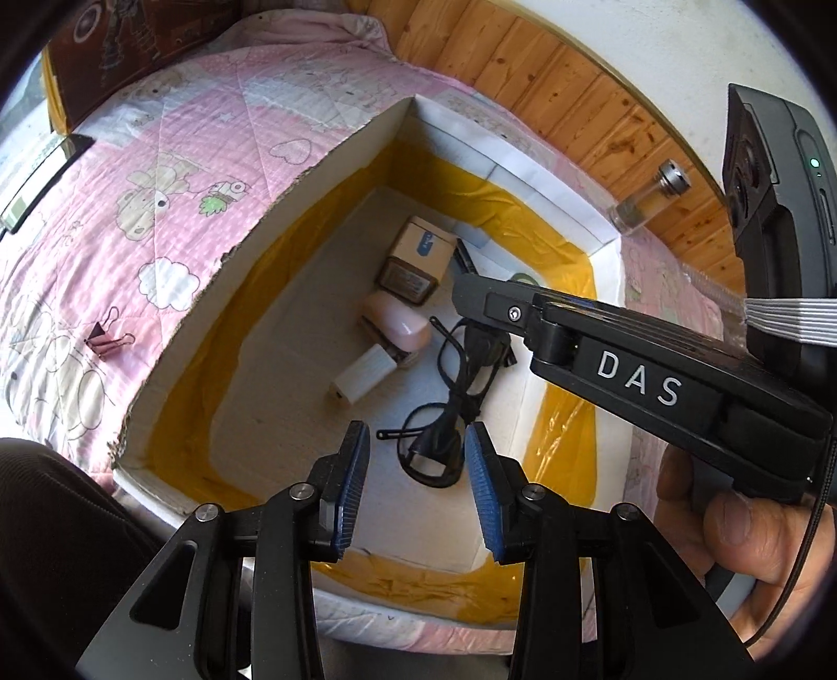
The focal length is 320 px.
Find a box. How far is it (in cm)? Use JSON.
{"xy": [417, 263], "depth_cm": 23.4}
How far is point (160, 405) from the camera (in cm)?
9.9
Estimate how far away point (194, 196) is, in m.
0.234
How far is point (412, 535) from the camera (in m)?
0.210
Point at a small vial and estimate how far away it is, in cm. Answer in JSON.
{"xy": [669, 182], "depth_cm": 37.8}
